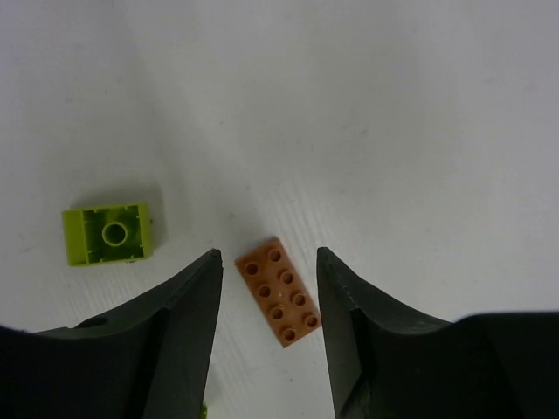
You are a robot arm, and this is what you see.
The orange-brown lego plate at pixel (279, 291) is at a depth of 218 mm.
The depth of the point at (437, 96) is 236 mm.
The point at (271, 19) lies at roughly 216 mm from the camera.
